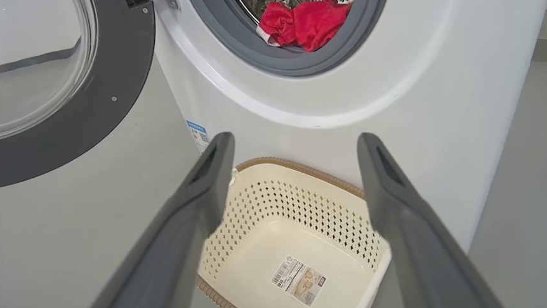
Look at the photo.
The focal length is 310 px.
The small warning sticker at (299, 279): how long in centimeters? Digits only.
8.0
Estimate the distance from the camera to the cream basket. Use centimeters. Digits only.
60.1
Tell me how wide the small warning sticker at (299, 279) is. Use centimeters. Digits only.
5.4
